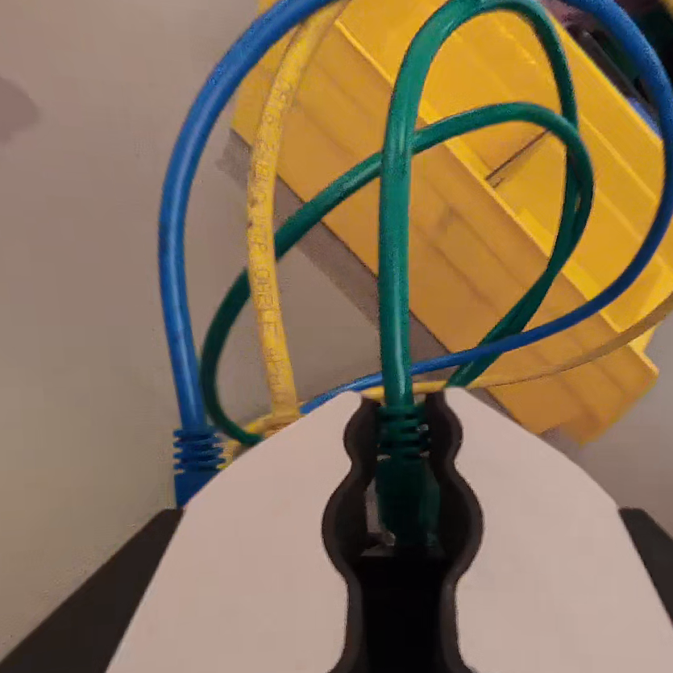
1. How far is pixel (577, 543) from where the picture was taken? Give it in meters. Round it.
It's 0.08 meters away.
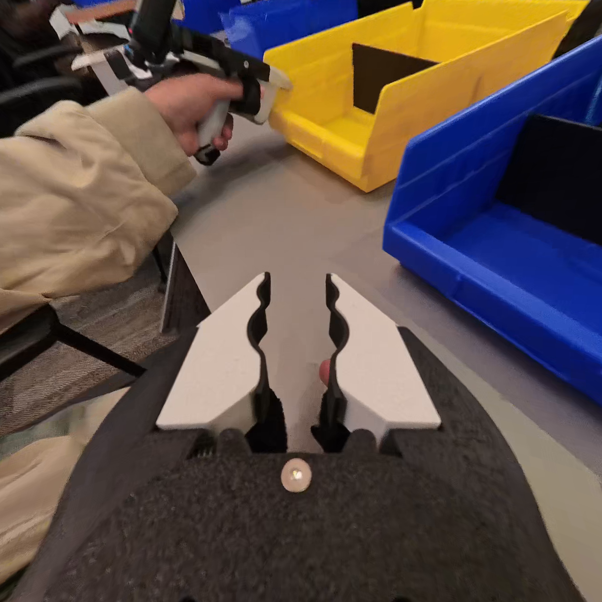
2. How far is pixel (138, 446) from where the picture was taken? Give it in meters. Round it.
It's 0.06 meters away.
